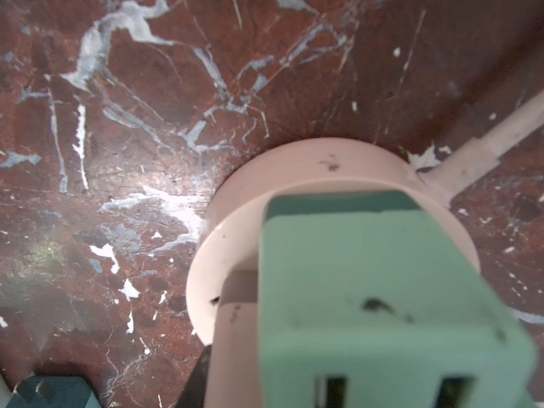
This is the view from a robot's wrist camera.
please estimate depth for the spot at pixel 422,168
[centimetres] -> 10.9 cm.
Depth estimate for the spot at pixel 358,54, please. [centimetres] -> 8.9 cm.
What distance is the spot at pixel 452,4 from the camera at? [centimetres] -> 8.3 cm.
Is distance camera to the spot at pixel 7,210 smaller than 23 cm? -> Yep.
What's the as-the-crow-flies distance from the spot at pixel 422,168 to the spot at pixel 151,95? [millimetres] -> 100 mm.
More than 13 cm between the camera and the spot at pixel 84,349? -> Yep.
